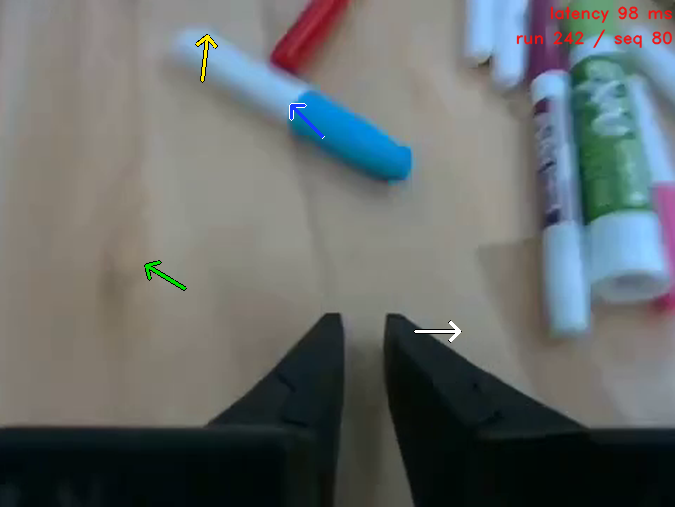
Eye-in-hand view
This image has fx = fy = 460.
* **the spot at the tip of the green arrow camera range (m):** 0.12
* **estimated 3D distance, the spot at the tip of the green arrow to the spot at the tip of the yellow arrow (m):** 0.08
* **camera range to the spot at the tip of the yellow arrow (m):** 0.15
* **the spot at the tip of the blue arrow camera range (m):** 0.13
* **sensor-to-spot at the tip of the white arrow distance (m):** 0.12
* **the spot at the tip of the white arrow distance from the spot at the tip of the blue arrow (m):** 0.08
